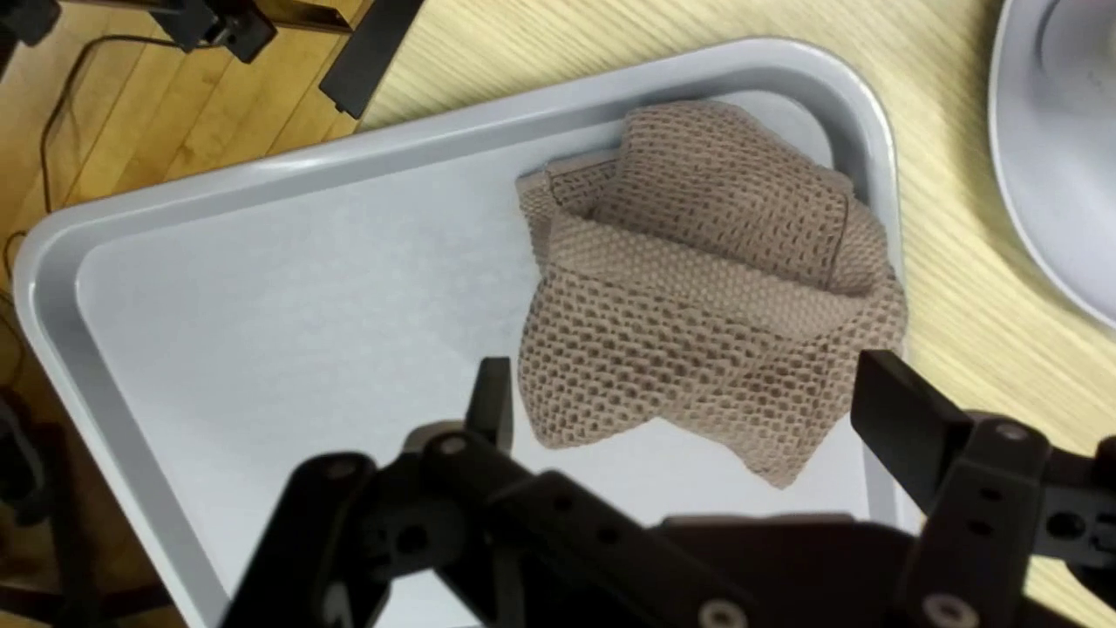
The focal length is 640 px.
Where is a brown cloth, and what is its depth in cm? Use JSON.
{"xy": [718, 293], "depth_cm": 19.6}
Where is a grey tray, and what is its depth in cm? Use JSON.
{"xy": [268, 302], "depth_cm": 31.6}
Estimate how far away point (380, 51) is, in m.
0.906
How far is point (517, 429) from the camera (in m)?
0.329
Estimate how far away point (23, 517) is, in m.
1.195
